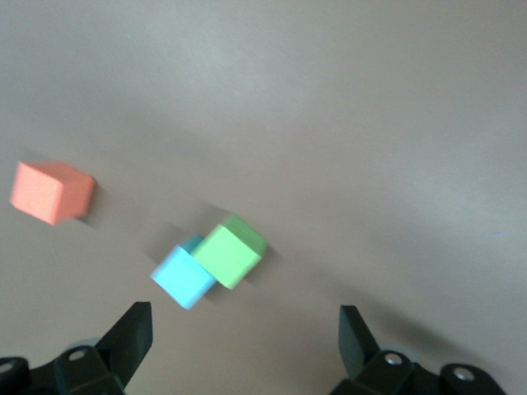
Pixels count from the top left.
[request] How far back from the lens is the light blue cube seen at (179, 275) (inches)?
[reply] That's 15.8in.
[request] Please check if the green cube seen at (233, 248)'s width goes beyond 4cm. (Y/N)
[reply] Y
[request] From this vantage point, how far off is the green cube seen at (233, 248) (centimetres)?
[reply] 38.3cm.
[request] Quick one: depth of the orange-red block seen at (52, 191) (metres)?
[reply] Somewhere near 0.401m.
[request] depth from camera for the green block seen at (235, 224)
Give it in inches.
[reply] Close to 16.0in.
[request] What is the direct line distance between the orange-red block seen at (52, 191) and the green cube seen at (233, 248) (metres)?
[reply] About 0.243m, straight-line.
